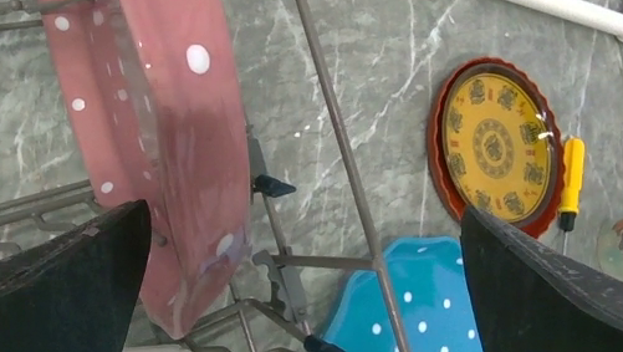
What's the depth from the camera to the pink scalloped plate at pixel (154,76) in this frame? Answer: 11.4 cm
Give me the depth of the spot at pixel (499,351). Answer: 11.7 cm
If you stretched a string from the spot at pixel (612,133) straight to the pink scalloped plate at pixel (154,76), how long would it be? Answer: 62.4 cm
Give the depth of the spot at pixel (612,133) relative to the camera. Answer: 60.6 cm
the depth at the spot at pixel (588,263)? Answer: 55.3 cm
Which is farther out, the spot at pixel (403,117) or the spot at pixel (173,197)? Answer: The spot at pixel (403,117)
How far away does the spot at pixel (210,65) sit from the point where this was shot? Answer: 12.3 cm
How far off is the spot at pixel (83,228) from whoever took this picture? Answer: 12.2 cm
